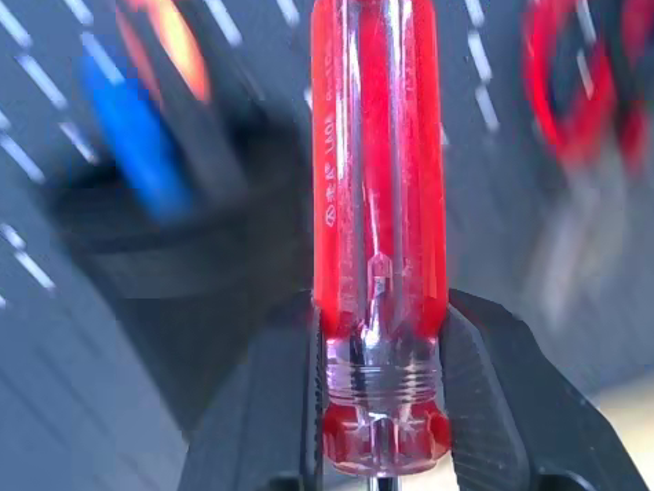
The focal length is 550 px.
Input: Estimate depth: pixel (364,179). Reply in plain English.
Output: I'd estimate 0.093 m.
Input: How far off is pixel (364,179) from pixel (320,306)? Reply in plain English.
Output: Close to 0.023 m.
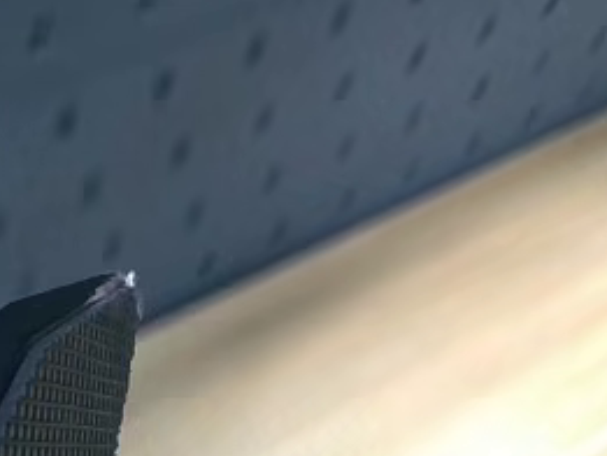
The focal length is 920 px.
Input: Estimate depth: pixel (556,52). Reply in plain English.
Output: I'd estimate 0.287 m.
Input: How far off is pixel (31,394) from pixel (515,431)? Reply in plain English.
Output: Close to 0.200 m.
